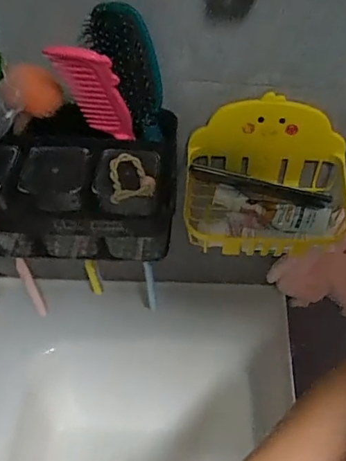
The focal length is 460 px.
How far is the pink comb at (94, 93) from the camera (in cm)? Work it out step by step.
Endpoints: (70, 46), (129, 140)
Actual size ≈ 10.4 cm
Size in pixels = √((129 - 70)² + (140 - 46)²) = 111 px
Distance = focal length · actual size / size in pixels = 460 · 10.4 / 111 = 43.1 cm
